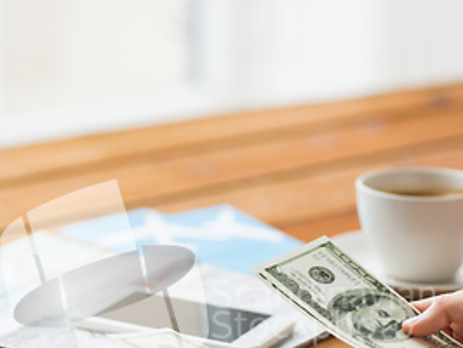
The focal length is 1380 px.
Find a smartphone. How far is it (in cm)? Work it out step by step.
Position in the image: (195, 324)
Opposite edges: (77, 322), (289, 334)
Size in pixels = sqrt((289 - 77)^2 + (334 - 322)^2) = 212 px
Physical size: about 12.4 cm
Depth = focal length * physical size / size in pixels = 1380 * 12.4 / 212 = 80.7 cm
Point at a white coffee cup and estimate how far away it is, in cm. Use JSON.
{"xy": [429, 220], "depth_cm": 86.4}
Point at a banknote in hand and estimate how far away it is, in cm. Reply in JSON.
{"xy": [382, 324], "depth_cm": 76.7}
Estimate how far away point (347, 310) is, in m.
0.770
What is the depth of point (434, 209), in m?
0.864
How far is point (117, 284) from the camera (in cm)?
83.8
